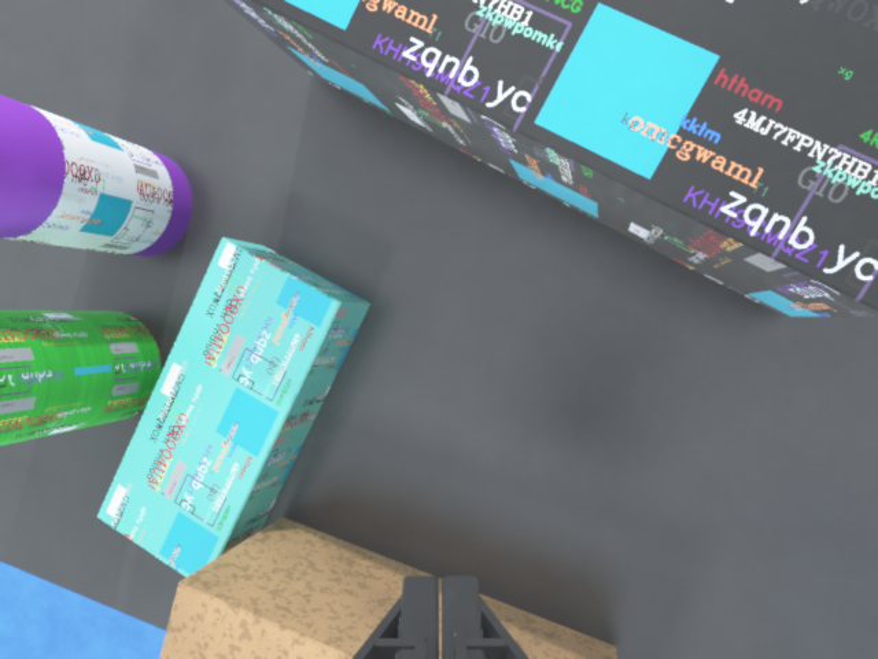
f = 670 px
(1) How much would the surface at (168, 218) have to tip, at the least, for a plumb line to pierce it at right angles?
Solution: approx. 89 deg
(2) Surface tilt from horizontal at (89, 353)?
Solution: approx. 90 deg
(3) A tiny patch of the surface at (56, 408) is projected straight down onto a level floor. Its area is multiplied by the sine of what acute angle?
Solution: approx. 0 deg
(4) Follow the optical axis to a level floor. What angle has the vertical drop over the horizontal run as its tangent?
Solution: approx. 77 deg
